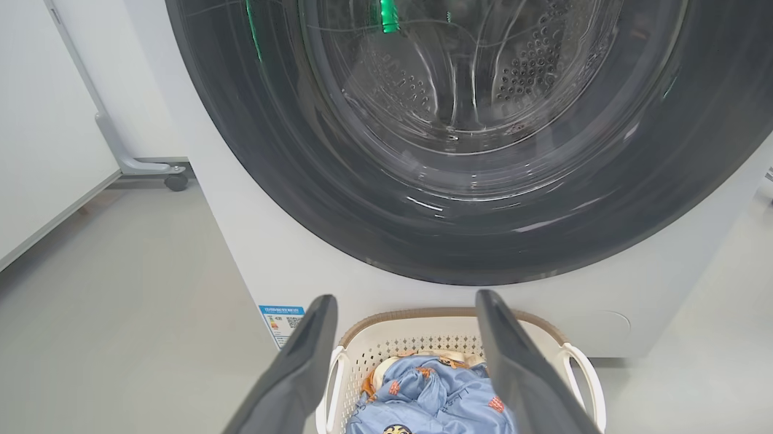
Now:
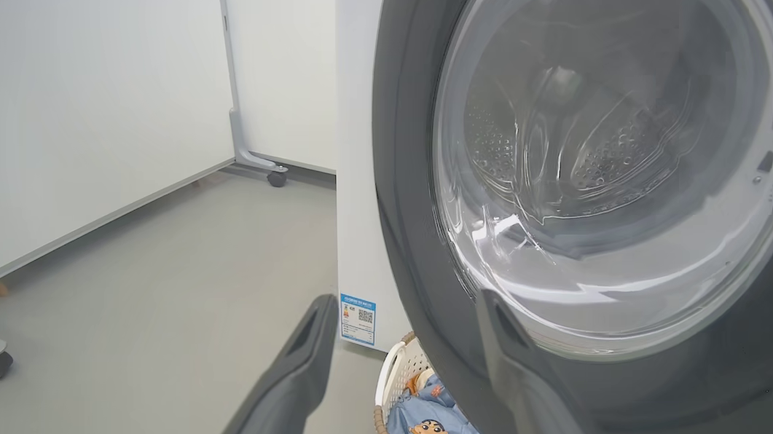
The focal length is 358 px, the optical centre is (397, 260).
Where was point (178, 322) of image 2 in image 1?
[88, 385]
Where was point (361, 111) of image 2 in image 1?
[188, 77]
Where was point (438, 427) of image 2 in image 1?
[404, 431]
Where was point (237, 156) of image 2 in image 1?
[123, 168]
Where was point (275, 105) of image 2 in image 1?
[145, 98]
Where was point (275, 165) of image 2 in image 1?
[170, 167]
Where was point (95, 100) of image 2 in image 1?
out of view
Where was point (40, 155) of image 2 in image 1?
out of view
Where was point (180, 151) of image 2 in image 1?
[44, 180]
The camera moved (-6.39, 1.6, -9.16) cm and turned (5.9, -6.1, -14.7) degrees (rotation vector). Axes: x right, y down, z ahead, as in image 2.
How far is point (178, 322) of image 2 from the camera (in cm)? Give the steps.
Same point in image 1: (88, 385)
Lens distortion: too large to triangulate
Depth: about 72.5 cm
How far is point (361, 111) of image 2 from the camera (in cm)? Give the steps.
Same point in image 1: (188, 77)
Lens distortion: small
Corrected for the turn = (188, 77) rotated by (-5.9, 6.1, 14.7) degrees = (287, 91)
Disparity in x = 287 - 361 = -74 px
Pixels from centre = 287 - 397 = -110 px
Depth = (focal length * move right - pixels from centre * move ahead) / disparity = (358 * (-6.39) - (-110) * (-9.16)) / (-74) = (-2287.62 - 1007.6) / (-74) = -3295.22 / (-74) = 44.5 cm
